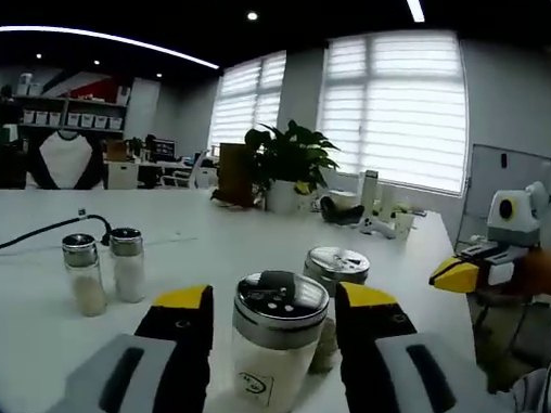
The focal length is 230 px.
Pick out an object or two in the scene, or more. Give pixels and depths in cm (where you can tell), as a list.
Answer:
- black cable (4, 242)
- potted plant (291, 162): 84.9 cm
- white table (20, 330)
- seasoning bottle (278, 357): 10.6 cm

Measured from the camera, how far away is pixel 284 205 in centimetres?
85.7

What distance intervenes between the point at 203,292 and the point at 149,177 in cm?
321.8

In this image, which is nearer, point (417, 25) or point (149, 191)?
point (149, 191)

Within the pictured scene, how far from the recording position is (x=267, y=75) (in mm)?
3106

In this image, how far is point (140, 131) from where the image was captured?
4092 mm

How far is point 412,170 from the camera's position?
191.5 cm

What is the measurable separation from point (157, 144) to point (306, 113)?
209.0cm

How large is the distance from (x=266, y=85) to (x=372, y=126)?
184.8 cm

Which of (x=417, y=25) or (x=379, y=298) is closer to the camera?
(x=379, y=298)

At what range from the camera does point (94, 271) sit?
0.182 metres

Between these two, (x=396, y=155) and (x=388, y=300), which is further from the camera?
(x=396, y=155)

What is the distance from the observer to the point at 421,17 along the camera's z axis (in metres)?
1.236

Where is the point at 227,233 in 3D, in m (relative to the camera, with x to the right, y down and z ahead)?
(-0.122, 0.070, 0.568)

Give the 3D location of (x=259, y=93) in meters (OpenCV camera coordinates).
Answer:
(-0.248, -1.745, 3.238)

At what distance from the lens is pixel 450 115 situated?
157.8 cm

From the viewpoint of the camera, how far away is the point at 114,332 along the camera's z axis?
0.171 metres

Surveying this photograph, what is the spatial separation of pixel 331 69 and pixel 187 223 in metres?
2.643
